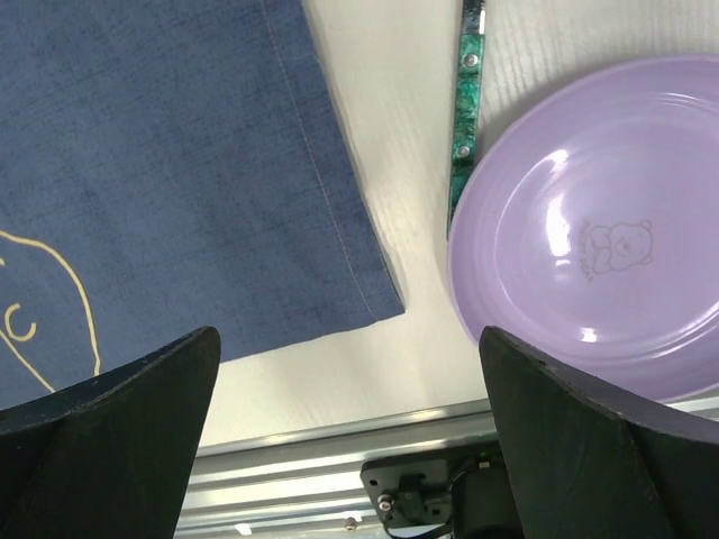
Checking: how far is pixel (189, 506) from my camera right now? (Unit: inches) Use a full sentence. The distance between the lens and pixel (189, 506) is 16.5 in.
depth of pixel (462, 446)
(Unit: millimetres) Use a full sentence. The depth of pixel (462, 446) is 336 mm.
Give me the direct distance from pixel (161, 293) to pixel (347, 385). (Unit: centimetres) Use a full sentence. The distance separating pixel (161, 293) and pixel (347, 385) is roughly 15.2 cm.
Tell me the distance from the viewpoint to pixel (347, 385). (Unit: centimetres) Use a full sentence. Looking through the camera, pixel (347, 385) is about 33.1 cm away.
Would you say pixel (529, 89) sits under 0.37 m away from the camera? Yes.
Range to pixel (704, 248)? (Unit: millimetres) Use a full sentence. From where the picture was taken, pixel (704, 248) is about 245 mm away.
